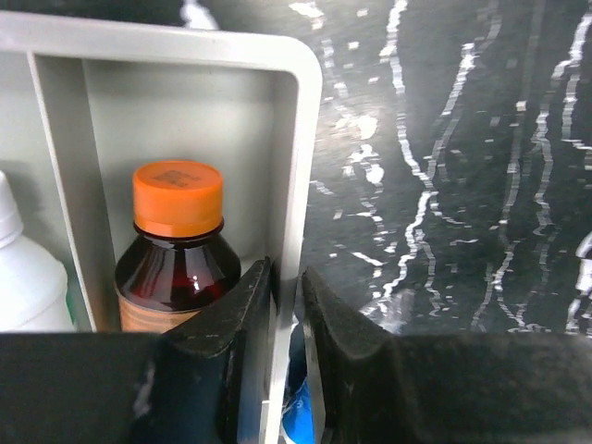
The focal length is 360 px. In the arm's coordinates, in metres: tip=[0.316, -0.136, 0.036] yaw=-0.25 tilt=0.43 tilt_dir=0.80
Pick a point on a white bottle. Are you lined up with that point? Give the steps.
White bottle: at (33, 279)
Spot straight below the gripper: (284, 270)
Gap right in the picture ≈ -0.094 m
Gap up in the picture ≈ 0.007 m, ignoring height (the point only appears below the landing spot because of the viewpoint)
Picture right, in the arm's axes = (cos(yaw), sin(yaw)) = (cos(-0.25), sin(-0.25)) = (0.969, -0.247)
Picture up, in the arm's axes = (-sin(yaw), cos(yaw)) = (0.247, 0.969)
Move = gap right · picture right + gap up · picture up = -0.094 · (0.969, -0.247) + 0.007 · (0.247, 0.969) = (-0.089, 0.030) m
New position = tip + move = (0.316, -0.136) + (-0.089, 0.030) = (0.227, -0.106) m
Length of the move = √((-0.089)² + 0.030²) = 0.094 m
Lined up (within 0.02 m)? 0.094 ≥ 0.02, so no
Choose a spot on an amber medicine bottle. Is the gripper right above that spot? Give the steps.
Amber medicine bottle: at (179, 265)
Spot straight below the gripper: (284, 270)
Gap right in the picture ≈ -0.040 m
Gap up in the picture ≈ 0.018 m
Picture right, in the arm's axes = (cos(yaw), sin(yaw)) = (cos(-0.25), sin(-0.25)) = (0.969, -0.247)
Picture up, in the arm's axes = (-sin(yaw), cos(yaw)) = (0.247, 0.969)
Move = gap right · picture right + gap up · picture up = -0.040 · (0.969, -0.247) + 0.018 · (0.247, 0.969) = (-0.034, 0.027) m
New position = tip + move = (0.316, -0.136) + (-0.034, 0.027) = (0.282, -0.109) m
Length of the move = √((-0.034)² + 0.027²) = 0.043 m
Lined up (within 0.02 m)? 0.043 ≥ 0.02, so no
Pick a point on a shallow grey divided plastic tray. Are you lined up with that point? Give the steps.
Shallow grey divided plastic tray: at (104, 97)
Spot straight below the gripper: (284, 270)
Gap right in the picture ≈ -0.060 m
Gap up in the picture ≈ 0.067 m
Picture right, in the arm's axes = (cos(yaw), sin(yaw)) = (cos(-0.25), sin(-0.25)) = (0.969, -0.247)
Picture up, in the arm's axes = (-sin(yaw), cos(yaw)) = (0.247, 0.969)
Move = gap right · picture right + gap up · picture up = -0.060 · (0.969, -0.247) + 0.067 · (0.247, 0.969) = (-0.042, 0.080) m
New position = tip + move = (0.316, -0.136) + (-0.042, 0.080) = (0.274, -0.056) m
Length of the move = √((-0.042)² + 0.080²) = 0.090 m
Lined up (within 0.02 m)? 0.090 ≥ 0.02, so no
